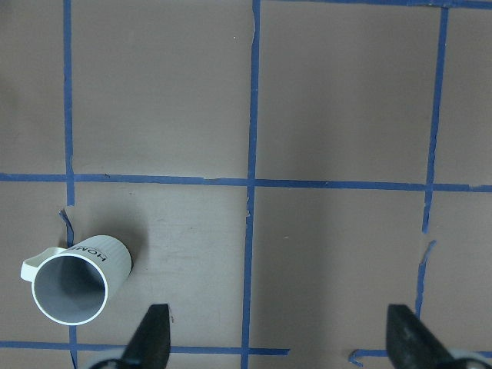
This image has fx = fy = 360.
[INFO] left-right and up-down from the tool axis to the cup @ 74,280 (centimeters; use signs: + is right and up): [-24.0, -10.0]
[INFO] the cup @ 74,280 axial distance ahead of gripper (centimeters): 29.0
